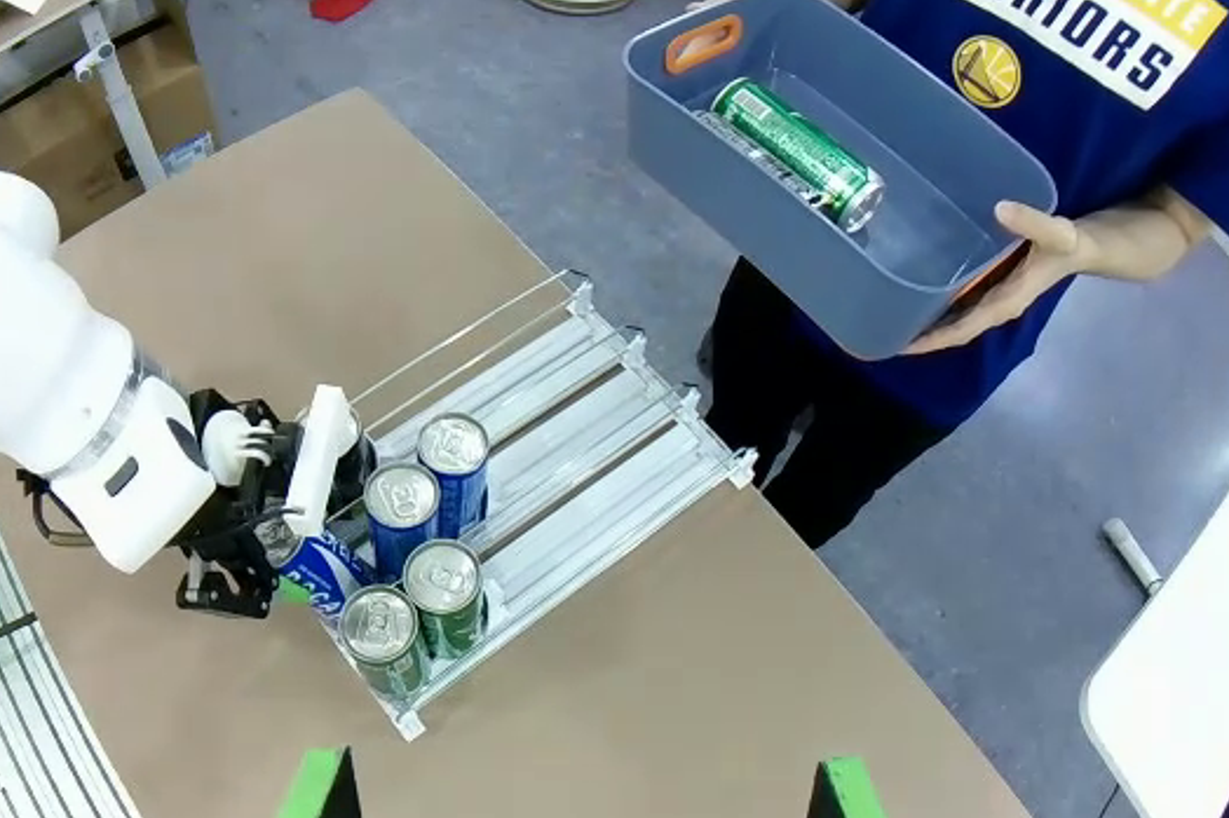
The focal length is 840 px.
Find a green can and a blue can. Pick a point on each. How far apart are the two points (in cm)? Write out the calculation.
Green can: at (847, 188), depth ≈ 50.2 cm
Blue can: at (399, 495), depth ≈ 56.4 cm
Gap in the image plane ≈ 36.0 cm
Depth gap = 56.4 - 50.2 = 6.2 cm
Straight-line distance = √(gap in the image plane² + depth gap²) = √(36.0² + 6.2²) = 36.5 cm
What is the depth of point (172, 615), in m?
0.663
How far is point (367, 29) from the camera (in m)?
2.193
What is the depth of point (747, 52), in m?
0.571
